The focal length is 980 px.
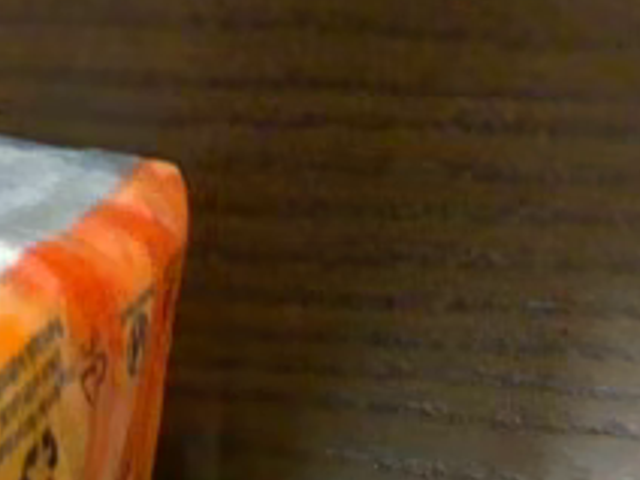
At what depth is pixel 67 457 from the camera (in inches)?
2.48

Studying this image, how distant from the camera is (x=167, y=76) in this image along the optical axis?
0.081 m

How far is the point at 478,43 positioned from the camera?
0.079m

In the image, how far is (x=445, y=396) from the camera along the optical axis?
8.9 centimetres

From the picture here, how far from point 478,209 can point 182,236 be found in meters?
0.025

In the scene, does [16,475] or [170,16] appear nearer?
[16,475]

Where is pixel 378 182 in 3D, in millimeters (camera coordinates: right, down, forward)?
(5, -5, 83)

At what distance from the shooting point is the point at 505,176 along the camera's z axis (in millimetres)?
83

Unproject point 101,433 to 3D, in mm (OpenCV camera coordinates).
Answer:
(-16, 14, 69)

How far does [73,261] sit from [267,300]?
0.078ft

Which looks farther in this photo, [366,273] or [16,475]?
[366,273]

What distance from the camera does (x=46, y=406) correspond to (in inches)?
2.29

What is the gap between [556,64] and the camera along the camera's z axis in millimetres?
80

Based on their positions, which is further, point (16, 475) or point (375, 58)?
point (375, 58)

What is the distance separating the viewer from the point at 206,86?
81mm

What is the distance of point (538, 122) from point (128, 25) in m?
0.034

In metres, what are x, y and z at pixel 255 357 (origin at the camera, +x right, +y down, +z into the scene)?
(-0.006, 0.011, 0.089)

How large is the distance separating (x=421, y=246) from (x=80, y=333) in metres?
0.033

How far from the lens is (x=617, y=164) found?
82mm

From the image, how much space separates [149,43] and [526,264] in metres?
0.036
